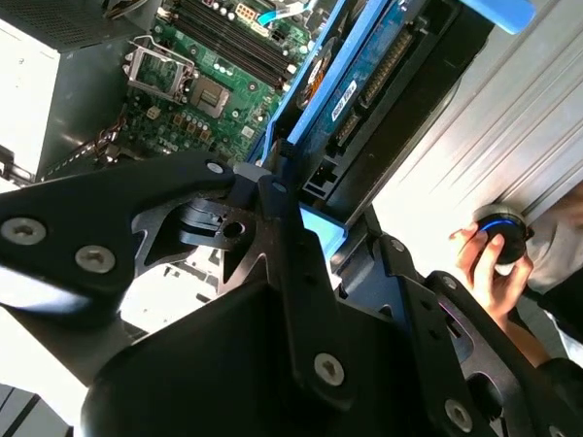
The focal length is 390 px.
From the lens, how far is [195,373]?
6.2 centimetres

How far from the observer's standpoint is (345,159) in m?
0.13

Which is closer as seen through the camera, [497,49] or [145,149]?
[497,49]

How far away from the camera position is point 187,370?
0.06 metres

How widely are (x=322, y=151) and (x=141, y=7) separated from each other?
39.1 centimetres

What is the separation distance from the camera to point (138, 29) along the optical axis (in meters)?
0.42

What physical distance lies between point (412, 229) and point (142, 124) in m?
0.38

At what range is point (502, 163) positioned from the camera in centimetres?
45.9

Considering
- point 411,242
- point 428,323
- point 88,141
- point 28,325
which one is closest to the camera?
point 28,325

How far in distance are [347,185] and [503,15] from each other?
6.7 centimetres

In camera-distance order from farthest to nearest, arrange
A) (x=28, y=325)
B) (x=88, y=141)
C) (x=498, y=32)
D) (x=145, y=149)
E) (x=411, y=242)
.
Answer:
(x=411, y=242) → (x=145, y=149) → (x=88, y=141) → (x=498, y=32) → (x=28, y=325)

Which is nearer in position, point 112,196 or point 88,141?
point 112,196

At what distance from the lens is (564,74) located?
39.8 centimetres

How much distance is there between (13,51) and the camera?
307 mm

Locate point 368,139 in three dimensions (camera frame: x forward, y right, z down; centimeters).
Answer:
(12.8, 2.6, -2.7)

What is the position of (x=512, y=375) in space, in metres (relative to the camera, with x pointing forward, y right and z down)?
(0.091, 0.053, 0.037)

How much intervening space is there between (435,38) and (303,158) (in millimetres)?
60

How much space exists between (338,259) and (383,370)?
0.06 m

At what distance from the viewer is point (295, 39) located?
15.78 inches

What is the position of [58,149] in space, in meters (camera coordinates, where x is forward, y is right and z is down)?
(0.381, -0.232, -0.070)

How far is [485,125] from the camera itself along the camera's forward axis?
439 millimetres

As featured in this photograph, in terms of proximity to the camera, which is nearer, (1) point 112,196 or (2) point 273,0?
(1) point 112,196

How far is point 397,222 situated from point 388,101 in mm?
419
